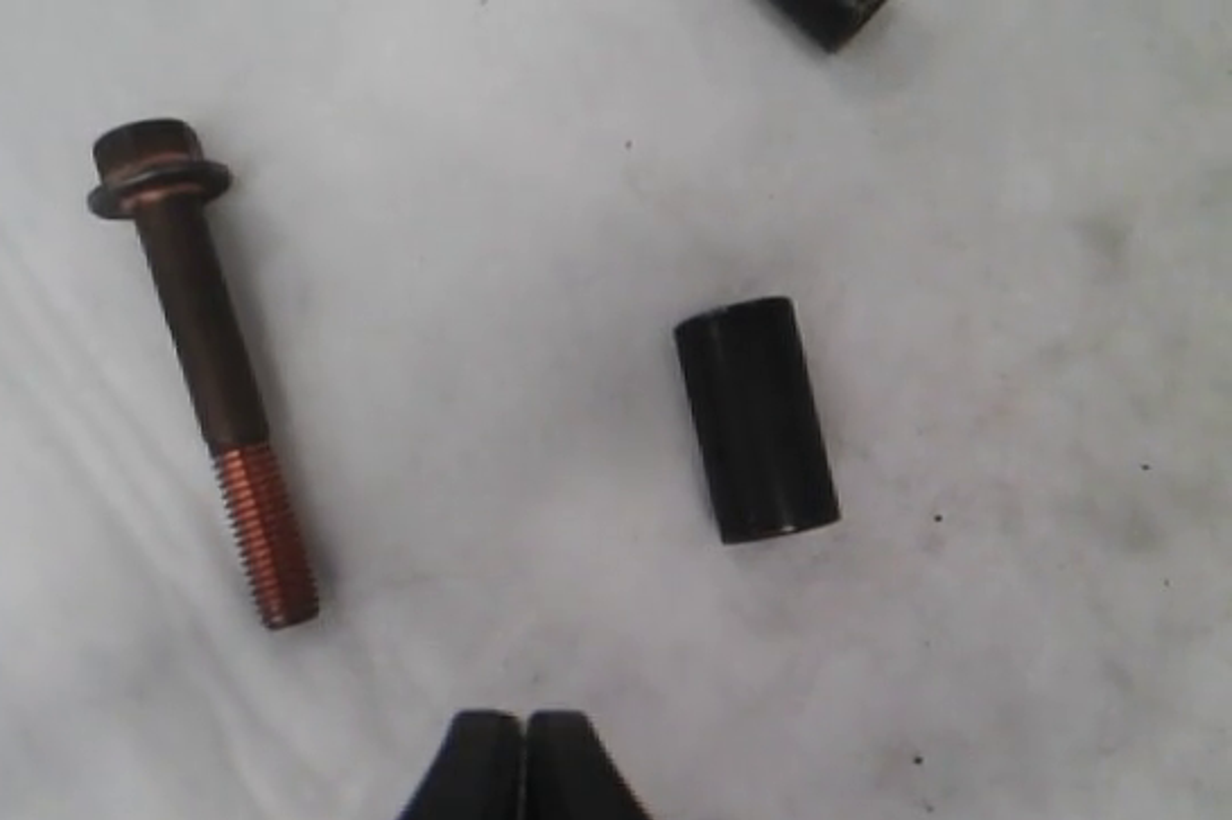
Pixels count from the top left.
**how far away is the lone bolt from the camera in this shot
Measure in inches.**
About 6 inches

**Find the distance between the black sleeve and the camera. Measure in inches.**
About 6 inches

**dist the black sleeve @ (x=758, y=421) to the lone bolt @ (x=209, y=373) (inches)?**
About 3 inches

